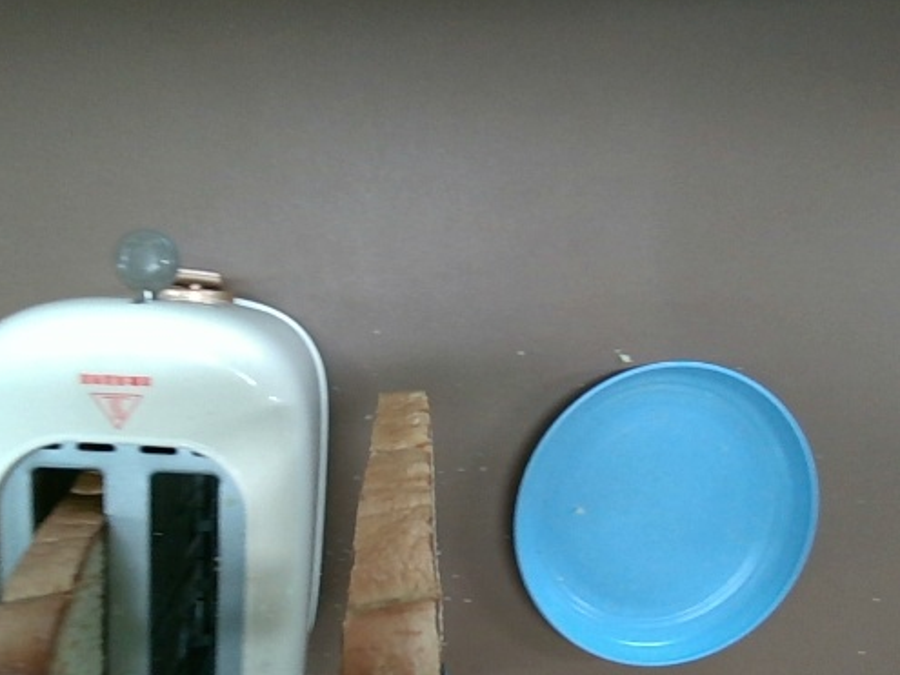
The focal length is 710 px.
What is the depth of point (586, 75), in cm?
40.7
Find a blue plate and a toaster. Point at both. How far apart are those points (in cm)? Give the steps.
Blue plate: at (668, 495), depth ≈ 45.6 cm
Toaster: at (179, 390), depth ≈ 24.9 cm
Offset in the image plane ≈ 24.6 cm
Depth offset = 45.6 - 24.9 = 20.7 cm
Total distance = √(offset in the image plane² + depth offset²) = √(24.6² + 20.7²) = 32.2 cm
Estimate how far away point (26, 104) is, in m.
0.367
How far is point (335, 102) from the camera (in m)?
0.390
